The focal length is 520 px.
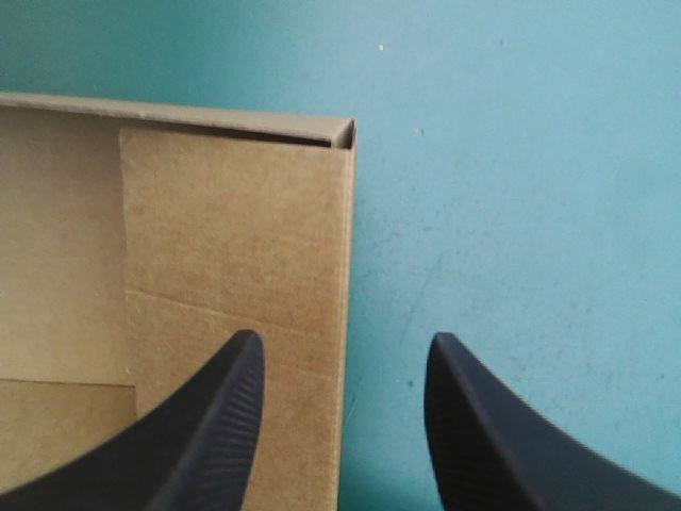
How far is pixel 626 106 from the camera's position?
0.365 metres

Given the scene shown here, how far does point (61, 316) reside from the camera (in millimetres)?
321

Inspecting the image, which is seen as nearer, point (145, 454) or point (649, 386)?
point (145, 454)

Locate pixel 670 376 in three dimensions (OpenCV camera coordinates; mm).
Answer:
(208, 91, 333)

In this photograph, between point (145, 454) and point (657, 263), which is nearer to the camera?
point (145, 454)

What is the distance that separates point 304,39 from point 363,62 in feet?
0.146

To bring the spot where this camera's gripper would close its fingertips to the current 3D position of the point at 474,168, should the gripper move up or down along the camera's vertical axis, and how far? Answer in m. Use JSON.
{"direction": "up", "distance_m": 0.074}

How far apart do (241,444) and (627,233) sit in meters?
0.328

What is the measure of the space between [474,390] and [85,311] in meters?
0.290

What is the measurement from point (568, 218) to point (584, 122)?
0.225 feet

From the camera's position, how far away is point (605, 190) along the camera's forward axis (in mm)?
355

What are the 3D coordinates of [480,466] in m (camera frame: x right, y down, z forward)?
(0.022, 0.037, 0.082)

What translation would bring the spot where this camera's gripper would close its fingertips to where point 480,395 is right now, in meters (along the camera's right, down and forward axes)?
(0.023, -0.004, -0.032)

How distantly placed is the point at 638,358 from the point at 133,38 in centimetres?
39.9

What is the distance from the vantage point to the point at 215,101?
1.197 ft

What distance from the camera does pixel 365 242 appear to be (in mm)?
349

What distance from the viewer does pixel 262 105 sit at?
365 millimetres

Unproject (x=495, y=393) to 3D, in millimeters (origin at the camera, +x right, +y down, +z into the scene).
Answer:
(27, 28, 92)

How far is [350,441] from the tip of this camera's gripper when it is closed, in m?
0.228

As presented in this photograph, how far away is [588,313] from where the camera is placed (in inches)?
13.41

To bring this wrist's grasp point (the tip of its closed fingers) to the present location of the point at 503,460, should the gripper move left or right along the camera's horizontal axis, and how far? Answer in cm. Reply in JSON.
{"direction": "right", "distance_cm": 2.1}

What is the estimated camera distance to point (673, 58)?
0.371 meters

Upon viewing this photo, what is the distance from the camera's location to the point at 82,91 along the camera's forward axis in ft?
1.198

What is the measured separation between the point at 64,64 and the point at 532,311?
1.174 ft

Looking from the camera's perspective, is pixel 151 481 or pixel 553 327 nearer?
pixel 151 481
